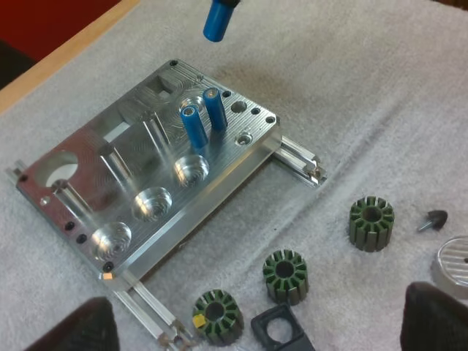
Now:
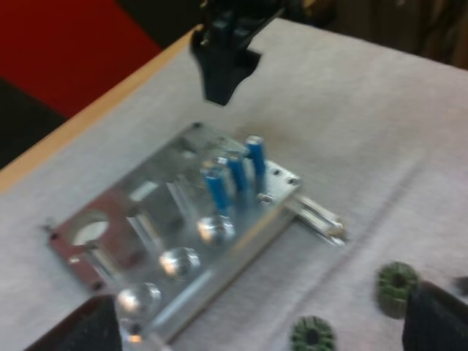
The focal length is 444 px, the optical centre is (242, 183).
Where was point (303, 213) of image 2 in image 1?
[281, 152]
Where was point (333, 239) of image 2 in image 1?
[309, 177]
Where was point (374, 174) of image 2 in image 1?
[354, 112]
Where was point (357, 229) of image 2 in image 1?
[333, 167]
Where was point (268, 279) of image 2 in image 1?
[244, 218]
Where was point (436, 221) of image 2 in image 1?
[413, 159]
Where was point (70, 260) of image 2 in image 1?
[40, 202]
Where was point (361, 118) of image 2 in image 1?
[343, 56]
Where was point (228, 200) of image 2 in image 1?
[205, 140]
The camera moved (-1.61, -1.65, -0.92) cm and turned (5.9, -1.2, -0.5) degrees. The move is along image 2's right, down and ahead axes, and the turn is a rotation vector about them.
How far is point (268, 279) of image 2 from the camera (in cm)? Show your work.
In image 1: (244, 218)
Lens distortion: small
Without the rotation = (244, 218) rotated by (-5.9, 1.2, 0.5) degrees = (253, 265)
Disparity in x = 253 - 268 = -15 px
Pixels from centre = 253 - 242 = 11 px
Depth = (focal length * move right - pixels from centre * move ahead) / disparity = (444 * (-1.61) - 11 * (-0.92)) / (-15) = (-714.84 - (-10.12)) / (-15) = -704.72 / (-15) = 47.0 cm
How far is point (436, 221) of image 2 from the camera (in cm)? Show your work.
In image 1: (413, 159)
Lens distortion: small
Without the rotation = (413, 159) rotated by (-5.9, 1.2, 0.5) degrees = (424, 206)
Disparity in y = 206 - 221 = -15 px
Pixels from centre = 206 - 183 = 23 px
Depth = (focal length * move down - pixels from centre * move ahead) / disparity = (444 * (-1.65) - 23 * (-0.92)) / (-15) = (-732.6 - (-21.16)) / (-15) = -711.44 / (-15) = 47.4 cm
